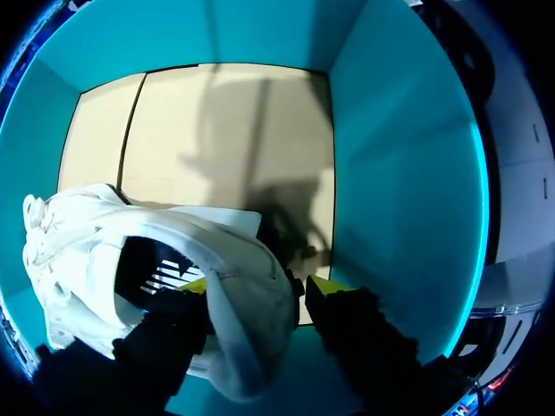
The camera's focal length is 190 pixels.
In this image, the spot at <231, 126> is behind the spot at <159, 303> by roughly 9.3 cm.
In this image, the spot at <163, 128> is behind the spot at <416, 287> by roughly 8.1 cm.
In this image, the spot at <192, 185> is behind the spot at <412, 288> by roughly 8.2 cm.
The spot at <242, 154> sits 15.8 cm from the camera.
